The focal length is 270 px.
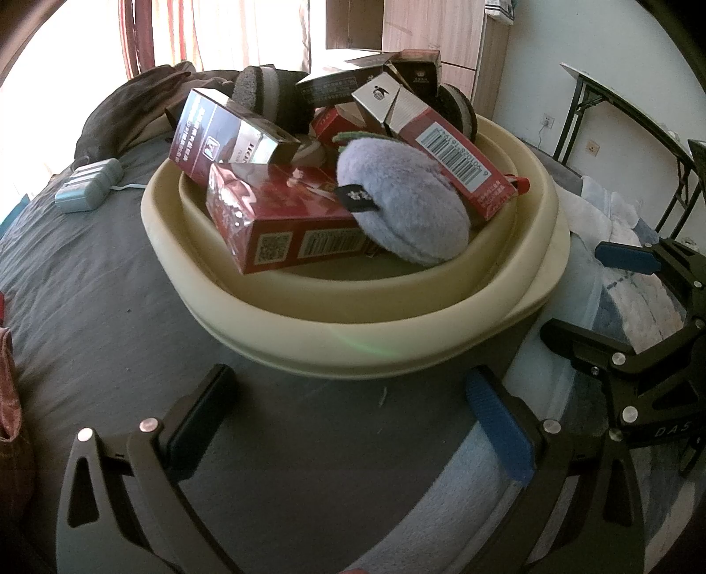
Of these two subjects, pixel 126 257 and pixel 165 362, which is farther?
pixel 126 257

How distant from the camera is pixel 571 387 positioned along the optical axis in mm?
94

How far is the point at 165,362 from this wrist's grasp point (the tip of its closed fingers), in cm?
9.0

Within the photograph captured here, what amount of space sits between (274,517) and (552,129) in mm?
2023

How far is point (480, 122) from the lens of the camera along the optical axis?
0.515ft

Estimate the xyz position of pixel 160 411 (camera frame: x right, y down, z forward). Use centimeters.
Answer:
(-8.2, 5.3, 9.0)

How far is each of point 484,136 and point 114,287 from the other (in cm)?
27.7

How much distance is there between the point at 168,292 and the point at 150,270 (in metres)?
0.029

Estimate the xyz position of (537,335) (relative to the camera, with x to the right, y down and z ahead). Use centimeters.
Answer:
(9.7, 2.3, 11.5)

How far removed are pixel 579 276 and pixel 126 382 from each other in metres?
0.278

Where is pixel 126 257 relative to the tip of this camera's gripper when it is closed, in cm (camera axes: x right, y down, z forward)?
(-16.0, -5.9, 1.7)

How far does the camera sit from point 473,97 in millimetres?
1147

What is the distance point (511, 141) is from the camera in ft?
0.496

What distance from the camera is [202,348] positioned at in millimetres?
110

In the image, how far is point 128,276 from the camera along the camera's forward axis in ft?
0.444

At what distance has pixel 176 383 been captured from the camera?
99 millimetres

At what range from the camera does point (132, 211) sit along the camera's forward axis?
0.616 ft

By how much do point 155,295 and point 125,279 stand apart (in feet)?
0.121

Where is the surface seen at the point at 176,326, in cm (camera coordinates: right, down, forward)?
(-8.6, 1.8, 11.6)

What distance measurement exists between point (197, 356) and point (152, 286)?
0.061 meters

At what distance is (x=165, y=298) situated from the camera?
12.6 cm
